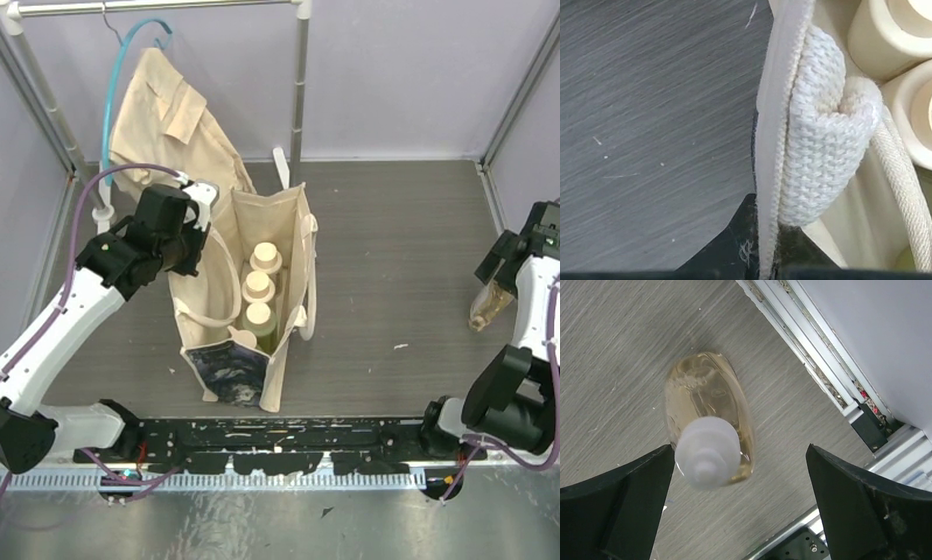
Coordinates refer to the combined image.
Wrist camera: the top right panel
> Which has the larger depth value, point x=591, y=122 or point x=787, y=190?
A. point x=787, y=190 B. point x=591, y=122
B
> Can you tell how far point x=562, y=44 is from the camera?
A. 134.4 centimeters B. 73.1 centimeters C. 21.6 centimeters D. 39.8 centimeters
D
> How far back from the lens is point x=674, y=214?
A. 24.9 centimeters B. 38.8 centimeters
B
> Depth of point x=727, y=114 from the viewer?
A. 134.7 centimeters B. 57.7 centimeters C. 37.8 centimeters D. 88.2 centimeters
C
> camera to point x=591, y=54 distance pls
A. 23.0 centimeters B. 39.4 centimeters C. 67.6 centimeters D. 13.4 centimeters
B
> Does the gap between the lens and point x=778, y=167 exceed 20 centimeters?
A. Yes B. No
B
